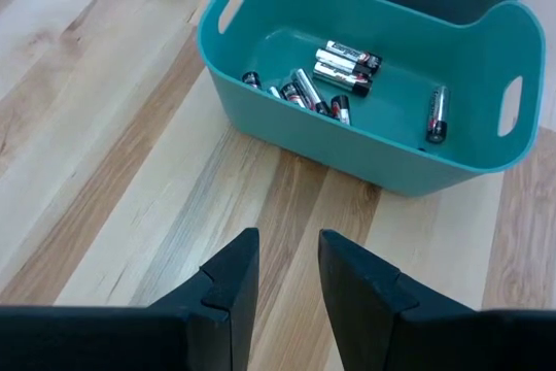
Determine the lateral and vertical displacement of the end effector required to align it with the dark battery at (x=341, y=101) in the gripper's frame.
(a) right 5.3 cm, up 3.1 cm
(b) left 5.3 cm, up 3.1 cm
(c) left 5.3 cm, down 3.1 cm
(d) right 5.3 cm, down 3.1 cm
(a) right 5.3 cm, up 3.1 cm
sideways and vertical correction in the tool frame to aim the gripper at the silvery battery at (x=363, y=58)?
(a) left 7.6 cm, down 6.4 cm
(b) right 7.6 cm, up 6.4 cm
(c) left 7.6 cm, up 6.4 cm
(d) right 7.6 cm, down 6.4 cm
(b) right 7.6 cm, up 6.4 cm
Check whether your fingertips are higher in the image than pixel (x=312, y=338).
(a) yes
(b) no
(a) yes
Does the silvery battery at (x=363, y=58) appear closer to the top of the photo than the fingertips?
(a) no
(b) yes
(b) yes
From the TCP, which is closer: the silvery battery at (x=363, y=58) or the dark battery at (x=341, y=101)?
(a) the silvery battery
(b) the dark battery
(b) the dark battery
